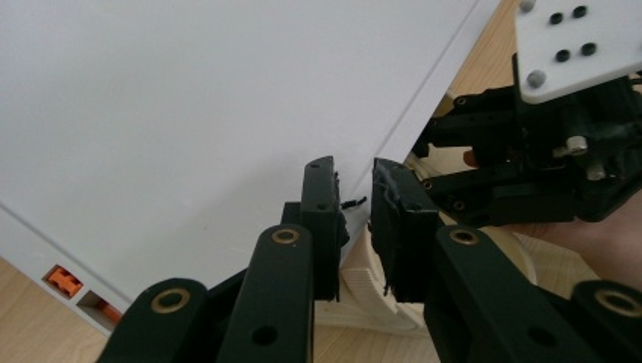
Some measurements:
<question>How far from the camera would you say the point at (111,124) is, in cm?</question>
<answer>Approximately 12.2 centimeters</answer>
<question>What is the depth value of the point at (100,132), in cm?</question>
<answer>Approximately 12.0 centimeters</answer>
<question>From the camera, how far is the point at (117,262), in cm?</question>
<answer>Approximately 10.4 centimeters</answer>
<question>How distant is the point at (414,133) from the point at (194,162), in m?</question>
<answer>Approximately 0.084 meters</answer>
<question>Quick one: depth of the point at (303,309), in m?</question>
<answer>Approximately 0.053 meters</answer>
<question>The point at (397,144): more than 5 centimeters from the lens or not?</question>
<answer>Yes</answer>
